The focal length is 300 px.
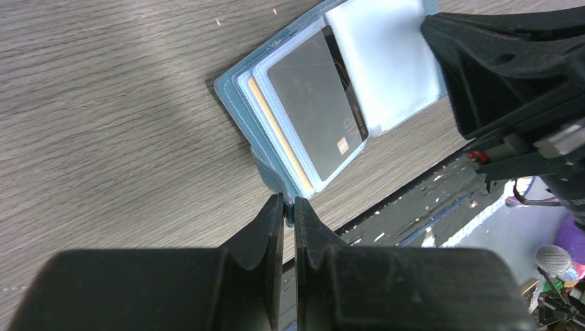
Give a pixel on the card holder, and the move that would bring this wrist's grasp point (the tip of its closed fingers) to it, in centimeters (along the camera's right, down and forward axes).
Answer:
(233, 96), offset (-2.8, -5.5, 0.9)

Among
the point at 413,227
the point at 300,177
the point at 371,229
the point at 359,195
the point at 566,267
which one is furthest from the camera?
the point at 566,267

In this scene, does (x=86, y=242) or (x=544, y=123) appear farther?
(x=86, y=242)

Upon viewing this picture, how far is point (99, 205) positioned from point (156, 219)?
0.029 m

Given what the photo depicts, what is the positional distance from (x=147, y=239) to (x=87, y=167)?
5.2cm

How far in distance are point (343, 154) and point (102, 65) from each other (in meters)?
0.149

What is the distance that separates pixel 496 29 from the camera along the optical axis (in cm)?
15.0

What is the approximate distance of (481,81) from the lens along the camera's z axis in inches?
6.35

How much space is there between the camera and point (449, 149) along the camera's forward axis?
1.019 feet

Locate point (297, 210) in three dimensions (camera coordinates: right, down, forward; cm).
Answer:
(0.2, 1.8, 12.3)

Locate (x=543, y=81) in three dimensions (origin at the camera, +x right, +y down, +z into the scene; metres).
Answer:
(0.100, -0.034, 0.117)

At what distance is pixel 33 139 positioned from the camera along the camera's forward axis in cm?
13.0

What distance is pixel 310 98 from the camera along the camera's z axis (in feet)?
0.586

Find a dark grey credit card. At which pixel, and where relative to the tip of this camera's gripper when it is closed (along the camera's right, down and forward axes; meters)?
(318,103), offset (0.019, -0.057, 0.034)

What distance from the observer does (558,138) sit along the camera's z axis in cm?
9.4

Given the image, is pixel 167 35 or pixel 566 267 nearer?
pixel 167 35

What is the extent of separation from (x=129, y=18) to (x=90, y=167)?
2.88 inches

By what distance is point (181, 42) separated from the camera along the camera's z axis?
5.87 inches

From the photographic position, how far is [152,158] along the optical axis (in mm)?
158
